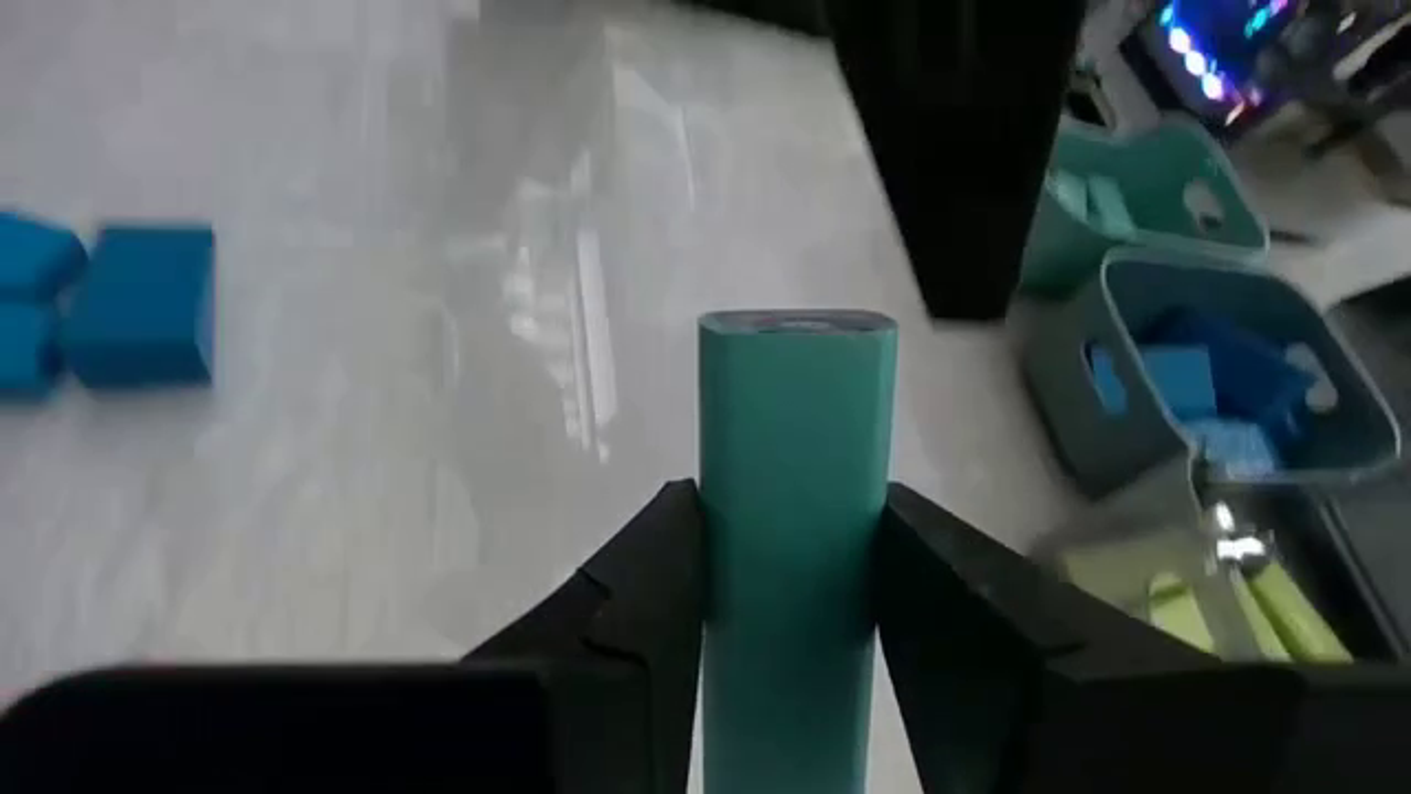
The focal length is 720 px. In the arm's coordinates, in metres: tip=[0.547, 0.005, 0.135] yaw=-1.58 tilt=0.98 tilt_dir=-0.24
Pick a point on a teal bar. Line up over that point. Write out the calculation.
Teal bar: at (794, 442)
Going straight down, the gripper lands at: (773, 523)
Error right in the image ≈ -0.007 m (measured in the arm's xy plane; from this camera angle, the point appears right of the landing spot)
Error up in the image ≈ 0.000 m
Image right, in the arm's axes = (cos(yaw), sin(yaw)) = (cos(-1.58), sin(-1.58)) = (-0.009, -1.000)
Image up, in the arm's axes = (-sin(yaw), cos(yaw)) = (1.000, -0.009)
Move = error right × image right + error up × image up = -0.007 × (-0.009, -1.000) + 0.000 × (1.000, -0.009) = (0.000, 0.007) m
New position = tip + move = (0.547, 0.005) + (0.000, 0.007) = (0.547, 0.012) m
Distance to move = √(0.000² + 0.007²) = 0.007 m
Lined up before the move (within 0.02 m)? 0.007 < 0.02, so yes
